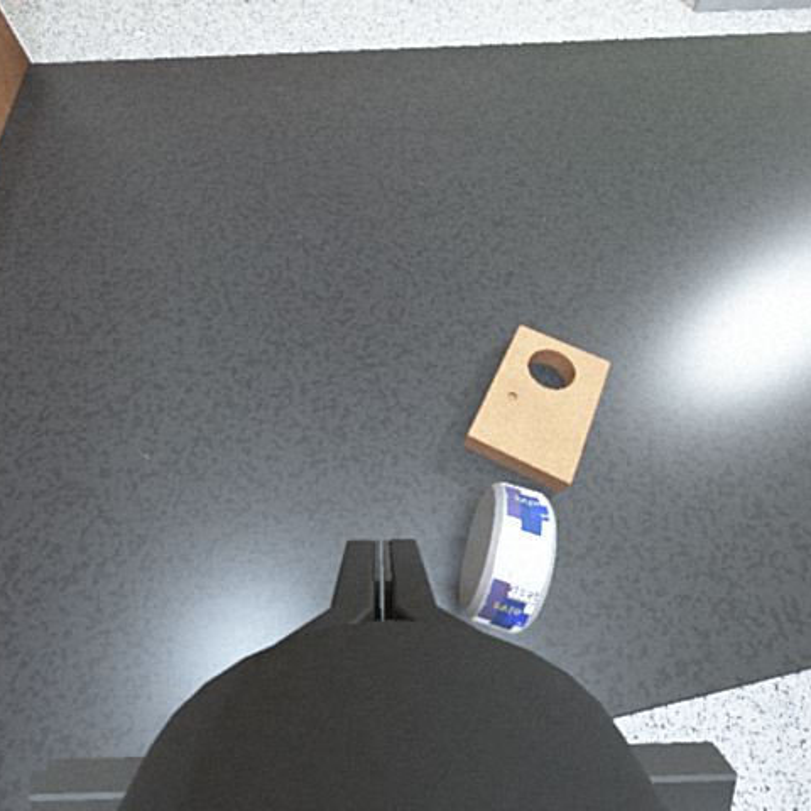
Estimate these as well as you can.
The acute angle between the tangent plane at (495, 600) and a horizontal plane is 50 degrees.
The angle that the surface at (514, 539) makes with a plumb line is 88 degrees.
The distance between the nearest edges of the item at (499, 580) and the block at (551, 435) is 4 centimetres.
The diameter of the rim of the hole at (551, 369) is 4 centimetres.
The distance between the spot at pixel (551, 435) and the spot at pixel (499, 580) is 14 centimetres.
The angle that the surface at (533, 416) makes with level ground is 0 degrees.
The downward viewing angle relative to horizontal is 61 degrees.
